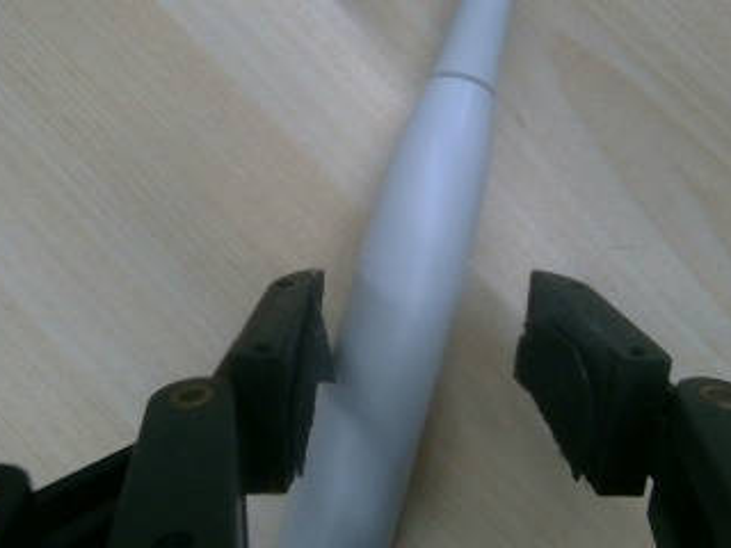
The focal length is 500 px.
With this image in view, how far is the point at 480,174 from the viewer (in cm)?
11.9

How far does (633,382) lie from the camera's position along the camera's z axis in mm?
67

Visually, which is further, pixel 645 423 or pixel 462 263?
pixel 462 263

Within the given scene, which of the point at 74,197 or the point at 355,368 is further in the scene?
the point at 74,197

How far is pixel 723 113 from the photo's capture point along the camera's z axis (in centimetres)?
12.2

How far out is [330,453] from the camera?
100mm

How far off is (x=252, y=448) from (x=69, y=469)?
9.4 cm

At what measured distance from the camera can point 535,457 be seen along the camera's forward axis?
0.411 feet

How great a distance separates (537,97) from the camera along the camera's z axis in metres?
0.125

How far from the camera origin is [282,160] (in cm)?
12.9

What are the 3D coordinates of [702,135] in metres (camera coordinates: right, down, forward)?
(0.085, -0.035, 0.122)

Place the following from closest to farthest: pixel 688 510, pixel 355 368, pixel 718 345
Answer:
pixel 688 510 → pixel 355 368 → pixel 718 345

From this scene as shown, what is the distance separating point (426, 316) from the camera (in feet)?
0.372

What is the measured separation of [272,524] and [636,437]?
0.278 feet

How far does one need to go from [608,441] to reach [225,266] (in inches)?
3.83

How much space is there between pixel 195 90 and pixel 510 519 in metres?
0.138

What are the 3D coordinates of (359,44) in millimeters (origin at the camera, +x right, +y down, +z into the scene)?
(-1, -59, 128)
